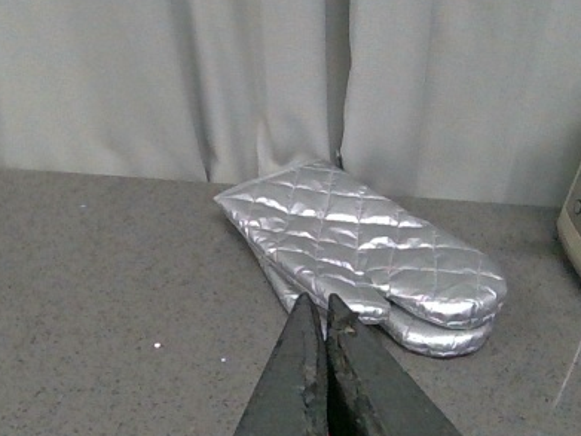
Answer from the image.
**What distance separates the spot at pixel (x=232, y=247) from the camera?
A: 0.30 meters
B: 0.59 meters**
B

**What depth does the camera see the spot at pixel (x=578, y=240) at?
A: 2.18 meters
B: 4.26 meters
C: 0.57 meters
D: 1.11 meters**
C

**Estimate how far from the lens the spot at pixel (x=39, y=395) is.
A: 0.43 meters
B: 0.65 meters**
A

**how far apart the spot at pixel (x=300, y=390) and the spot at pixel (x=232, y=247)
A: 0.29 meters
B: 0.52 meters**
B

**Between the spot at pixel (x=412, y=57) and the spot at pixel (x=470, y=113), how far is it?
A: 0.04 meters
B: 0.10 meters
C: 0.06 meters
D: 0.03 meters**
B

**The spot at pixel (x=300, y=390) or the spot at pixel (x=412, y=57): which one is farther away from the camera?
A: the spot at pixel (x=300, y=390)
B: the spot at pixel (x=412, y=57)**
B

